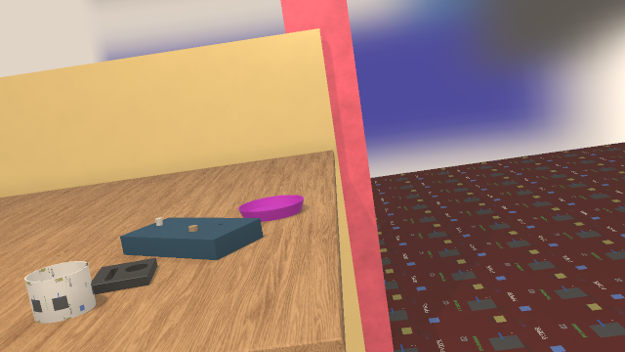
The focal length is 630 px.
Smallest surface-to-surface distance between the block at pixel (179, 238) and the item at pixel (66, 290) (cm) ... 16.1
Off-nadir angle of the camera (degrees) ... 80
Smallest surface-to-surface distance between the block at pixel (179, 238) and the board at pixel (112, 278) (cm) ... 3.7
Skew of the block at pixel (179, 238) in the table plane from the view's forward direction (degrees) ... 56
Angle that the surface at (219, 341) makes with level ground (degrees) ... 0
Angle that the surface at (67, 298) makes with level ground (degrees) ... 89
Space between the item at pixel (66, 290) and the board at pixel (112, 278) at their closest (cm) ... 1.3
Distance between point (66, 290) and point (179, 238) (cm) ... 21.3
